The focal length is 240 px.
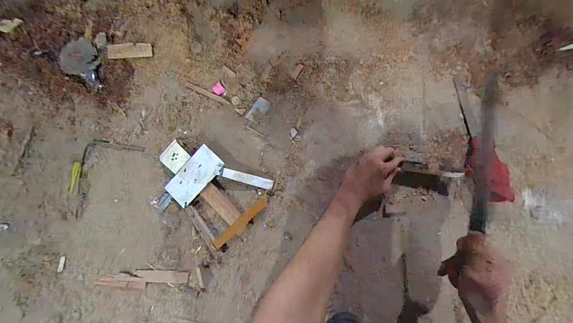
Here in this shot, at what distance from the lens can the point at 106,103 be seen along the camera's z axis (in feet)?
1.674

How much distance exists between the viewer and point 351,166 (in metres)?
0.503

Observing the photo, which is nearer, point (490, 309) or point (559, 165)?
point (490, 309)

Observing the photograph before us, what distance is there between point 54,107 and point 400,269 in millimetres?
804

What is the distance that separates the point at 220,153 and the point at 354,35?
0.383m

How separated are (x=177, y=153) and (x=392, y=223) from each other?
470mm

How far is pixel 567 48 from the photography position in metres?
0.522

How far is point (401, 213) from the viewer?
0.508 metres

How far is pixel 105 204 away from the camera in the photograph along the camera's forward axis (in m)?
0.516

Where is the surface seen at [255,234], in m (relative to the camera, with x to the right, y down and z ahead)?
(-0.066, 0.155, 0.511)

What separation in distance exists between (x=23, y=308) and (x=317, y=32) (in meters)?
0.815

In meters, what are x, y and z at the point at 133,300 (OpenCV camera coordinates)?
(-0.315, 0.287, 0.499)

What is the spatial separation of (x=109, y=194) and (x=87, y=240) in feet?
0.353

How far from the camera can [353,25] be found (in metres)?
0.522

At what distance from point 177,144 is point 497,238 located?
69.5 cm

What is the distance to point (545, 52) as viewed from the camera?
20.85 inches

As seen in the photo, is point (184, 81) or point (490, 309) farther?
point (184, 81)

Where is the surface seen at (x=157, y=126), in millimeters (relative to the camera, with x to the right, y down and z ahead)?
(-270, -74, 507)

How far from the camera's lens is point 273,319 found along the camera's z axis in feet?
0.827

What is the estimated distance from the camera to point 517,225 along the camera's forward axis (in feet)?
1.691

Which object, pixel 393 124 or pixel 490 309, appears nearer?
pixel 490 309
